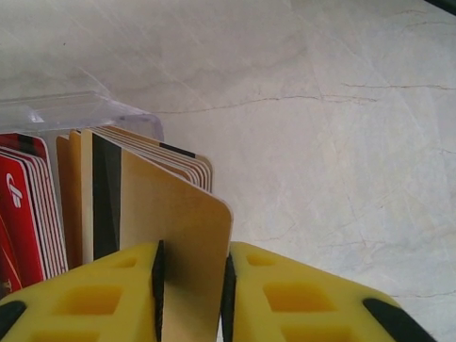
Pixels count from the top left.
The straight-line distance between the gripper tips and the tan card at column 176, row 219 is 1.5 centimetres.
